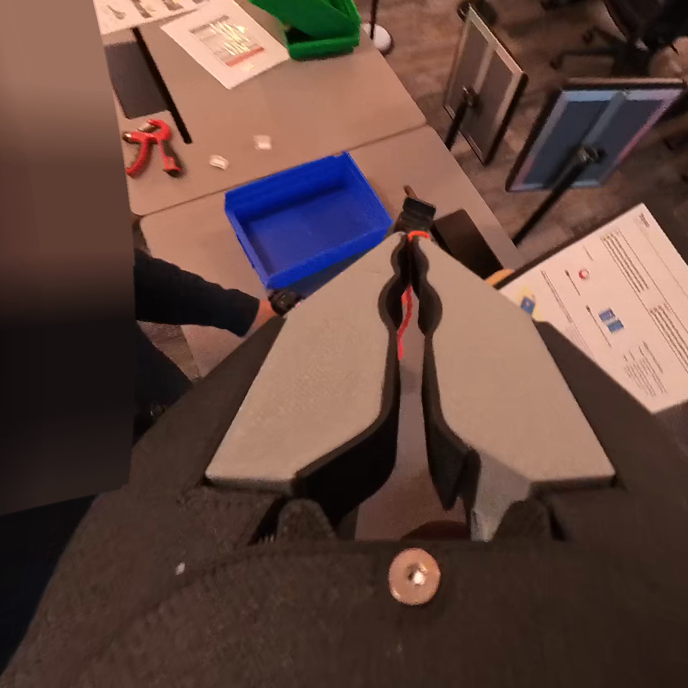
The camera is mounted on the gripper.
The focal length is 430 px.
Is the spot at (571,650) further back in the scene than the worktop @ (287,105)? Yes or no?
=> No
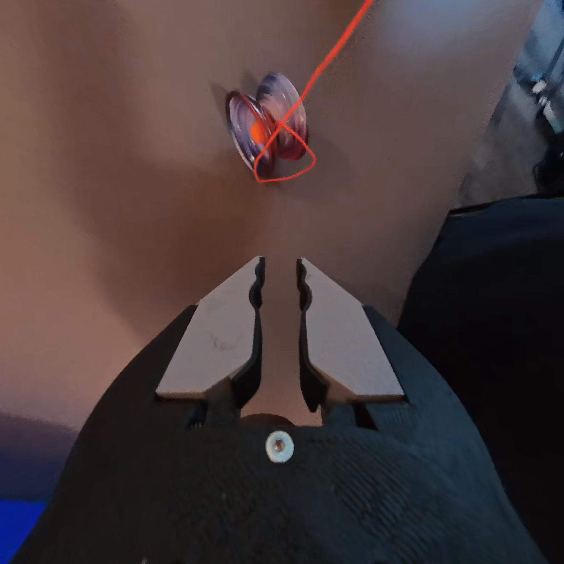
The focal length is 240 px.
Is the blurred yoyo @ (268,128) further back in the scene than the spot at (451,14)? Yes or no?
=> No
